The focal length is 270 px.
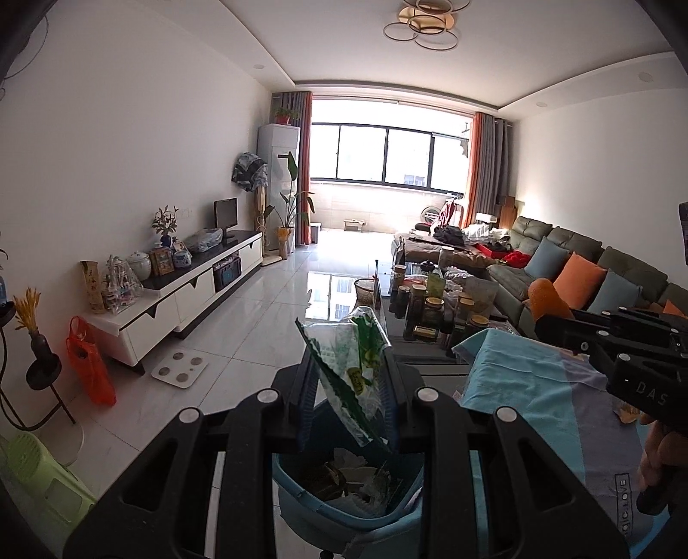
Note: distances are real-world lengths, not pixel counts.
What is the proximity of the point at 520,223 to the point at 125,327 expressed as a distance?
3.770 meters

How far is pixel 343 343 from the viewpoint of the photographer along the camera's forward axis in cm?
10.3

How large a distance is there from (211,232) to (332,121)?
3327 millimetres

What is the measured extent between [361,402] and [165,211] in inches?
79.05

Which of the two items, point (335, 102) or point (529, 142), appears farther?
point (335, 102)

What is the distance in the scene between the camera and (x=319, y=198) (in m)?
4.779

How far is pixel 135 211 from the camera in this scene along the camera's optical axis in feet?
4.253

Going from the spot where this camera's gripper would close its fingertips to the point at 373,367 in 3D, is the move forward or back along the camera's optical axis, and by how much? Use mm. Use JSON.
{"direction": "back", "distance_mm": 30}

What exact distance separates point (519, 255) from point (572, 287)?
0.895 m

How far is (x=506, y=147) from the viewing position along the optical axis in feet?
10.253

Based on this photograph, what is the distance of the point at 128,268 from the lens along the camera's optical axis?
1.169 m

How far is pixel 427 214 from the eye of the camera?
15.121 feet

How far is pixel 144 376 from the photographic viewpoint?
1.102 m

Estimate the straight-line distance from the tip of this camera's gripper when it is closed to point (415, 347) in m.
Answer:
0.967

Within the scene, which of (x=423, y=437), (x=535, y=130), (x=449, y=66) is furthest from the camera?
(x=535, y=130)

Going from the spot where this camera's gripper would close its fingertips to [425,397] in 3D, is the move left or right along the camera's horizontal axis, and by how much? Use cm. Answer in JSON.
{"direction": "right", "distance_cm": 2.5}

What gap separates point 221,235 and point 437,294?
193.3 cm

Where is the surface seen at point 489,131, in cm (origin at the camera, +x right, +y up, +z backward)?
(216.1, 220.3, -307.1)

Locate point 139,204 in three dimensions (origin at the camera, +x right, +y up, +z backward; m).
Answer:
(-1.382, 0.505, -1.328)

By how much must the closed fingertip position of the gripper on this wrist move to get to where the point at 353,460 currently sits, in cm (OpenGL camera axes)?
(1.5, -30.9, -28.6)

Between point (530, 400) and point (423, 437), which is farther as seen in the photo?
point (530, 400)

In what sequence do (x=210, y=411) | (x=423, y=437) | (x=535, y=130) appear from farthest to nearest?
(x=535, y=130), (x=210, y=411), (x=423, y=437)

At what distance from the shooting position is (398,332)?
114.2cm

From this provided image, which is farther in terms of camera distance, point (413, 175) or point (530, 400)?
point (413, 175)

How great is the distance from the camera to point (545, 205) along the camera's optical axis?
2.449m

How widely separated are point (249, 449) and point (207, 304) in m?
2.031

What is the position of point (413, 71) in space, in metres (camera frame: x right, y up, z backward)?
(0.784, 2.398, -2.277)
